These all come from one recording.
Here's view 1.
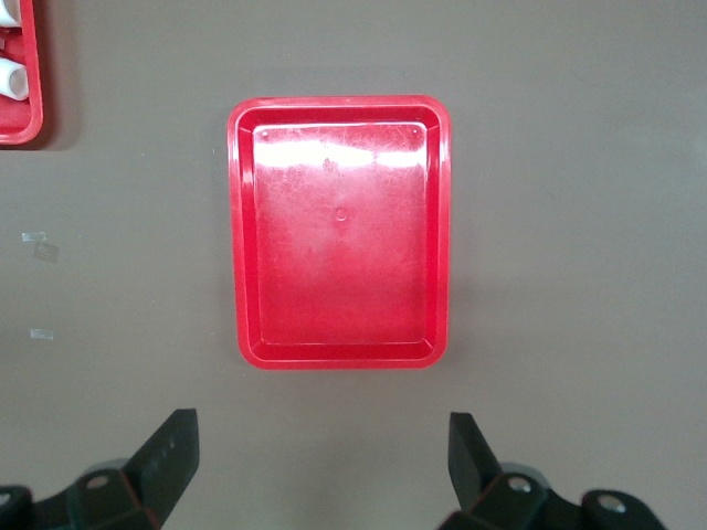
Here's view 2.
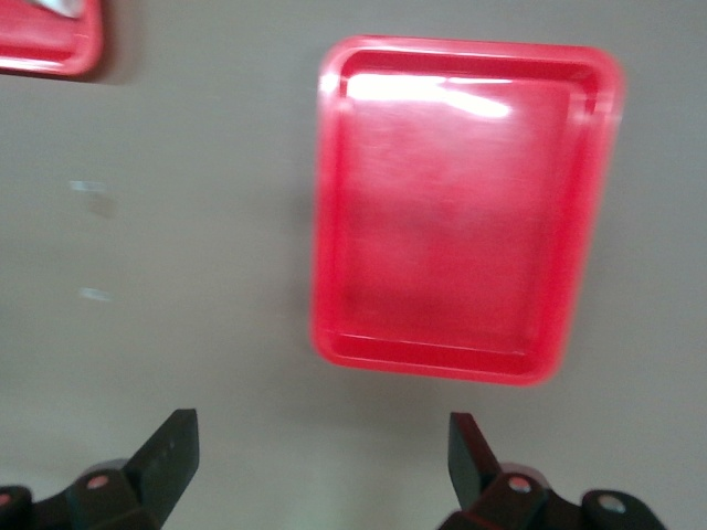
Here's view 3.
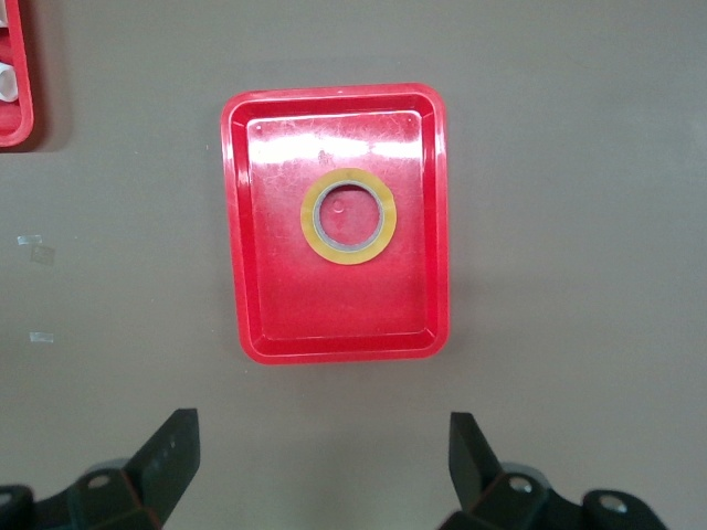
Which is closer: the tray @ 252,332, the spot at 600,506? the spot at 600,506
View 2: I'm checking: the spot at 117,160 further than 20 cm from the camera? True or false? true
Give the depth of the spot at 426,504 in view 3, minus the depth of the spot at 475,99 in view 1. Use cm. 8.2 cm
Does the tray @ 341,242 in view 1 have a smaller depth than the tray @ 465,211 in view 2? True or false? false
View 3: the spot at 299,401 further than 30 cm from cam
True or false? true
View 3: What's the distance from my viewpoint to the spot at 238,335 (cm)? approximately 57.0 cm
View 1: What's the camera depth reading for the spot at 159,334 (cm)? approximately 57.2 cm
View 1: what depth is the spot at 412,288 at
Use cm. approximately 56.0 cm
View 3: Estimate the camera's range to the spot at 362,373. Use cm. approximately 57.7 cm
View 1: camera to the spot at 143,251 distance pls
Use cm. approximately 55.6 cm
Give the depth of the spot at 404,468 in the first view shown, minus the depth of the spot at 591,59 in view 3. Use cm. 8.1 cm
